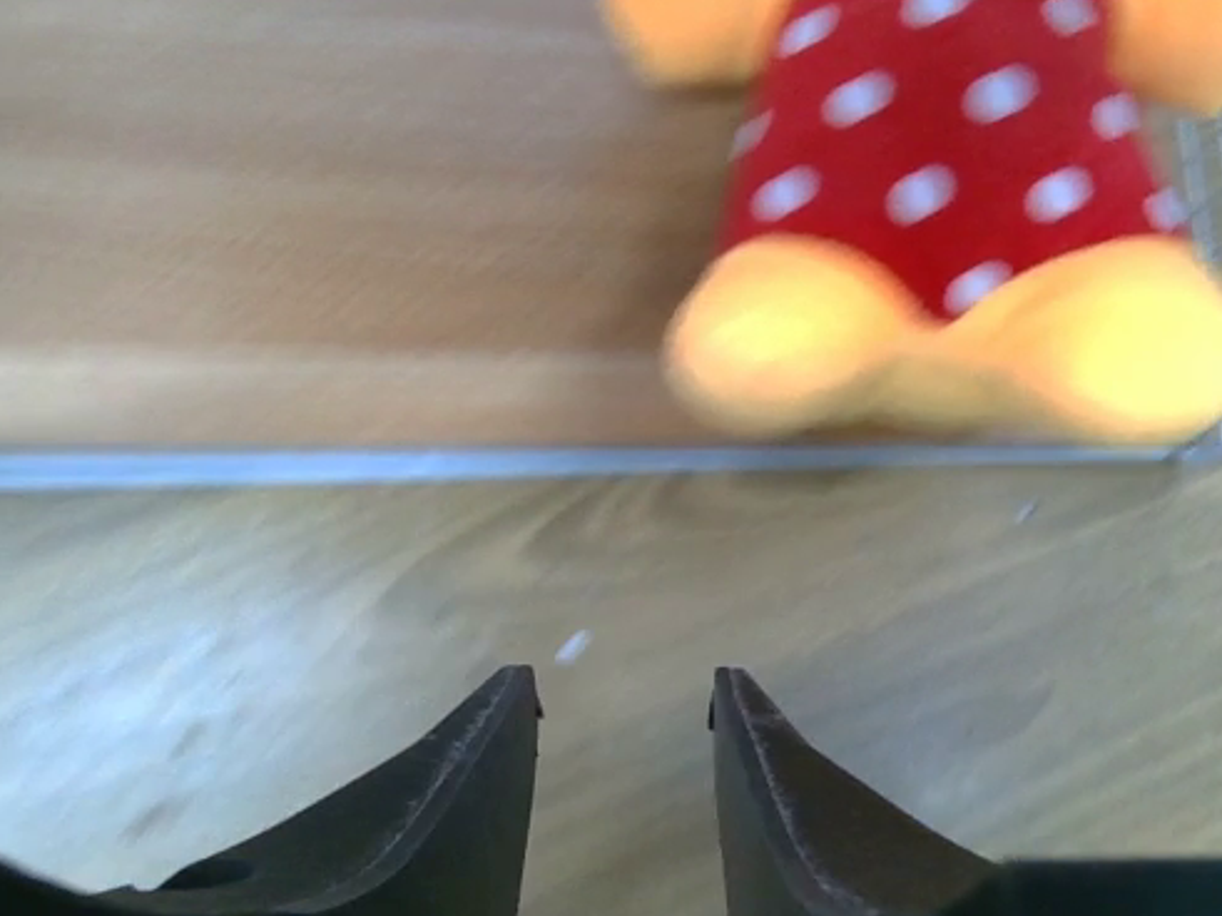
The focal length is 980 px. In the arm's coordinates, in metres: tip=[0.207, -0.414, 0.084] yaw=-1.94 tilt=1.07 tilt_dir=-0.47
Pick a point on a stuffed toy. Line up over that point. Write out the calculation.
Stuffed toy: at (956, 255)
Going straight down, the gripper lands at: (578, 713)
Error right in the picture ≈ 0.058 m
Error up in the picture ≈ 0.076 m
Picture right, in the arm's axes = (cos(yaw), sin(yaw)) = (cos(-1.94), sin(-1.94)) = (-0.361, -0.933)
Picture up, in the arm's axes = (-sin(yaw), cos(yaw)) = (0.933, -0.361)
Move = error right × picture right + error up × picture up = 0.058 × (-0.361, -0.933) + 0.076 × (0.933, -0.361) = (0.050, -0.082) m
Target = tip + move = (0.207, -0.414) + (0.050, -0.082) = (0.257, -0.496) m
Distance to move = √(0.050² + (-0.082)²) = 0.096 m
Lined up before the move (within 0.02 m)? 0.096 ≥ 0.02, so no
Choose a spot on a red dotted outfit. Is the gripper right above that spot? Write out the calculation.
Red dotted outfit: at (939, 125)
Going straight down, the gripper lands at: (578, 713)
Error right in the picture ≈ 0.054 m
Error up in the picture ≈ 0.097 m
Picture right, in the arm's axes = (cos(yaw), sin(yaw)) = (cos(-1.94), sin(-1.94)) = (-0.361, -0.933)
Picture up, in the arm's axes = (-sin(yaw), cos(yaw)) = (0.933, -0.361)
Move = error right × picture right + error up × picture up = 0.054 × (-0.361, -0.933) + 0.097 × (0.933, -0.361) = (0.071, -0.085) m
Target = tip + move = (0.207, -0.414) + (0.071, -0.085) = (0.278, -0.499) m
Distance to move = √(0.071² + (-0.085)²) = 0.111 m
Lined up (within 0.02 m)? 0.111 ≥ 0.02, so no
